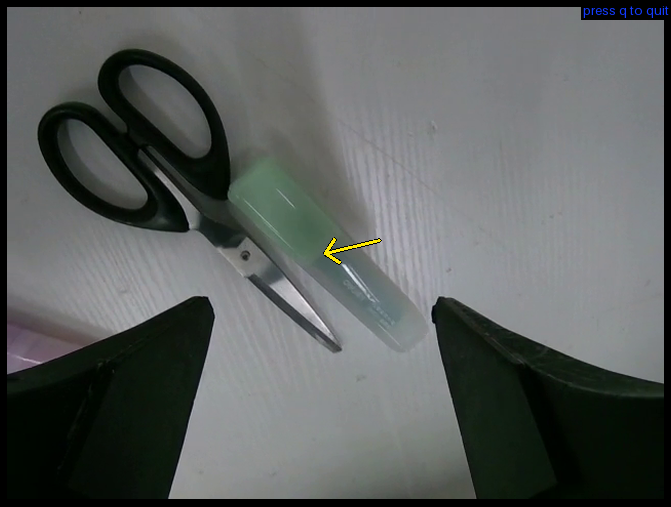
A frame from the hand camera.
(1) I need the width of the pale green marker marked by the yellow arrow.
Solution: About 2.3 centimeters across.
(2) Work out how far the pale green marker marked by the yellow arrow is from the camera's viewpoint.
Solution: Close to 17.0 centimeters.
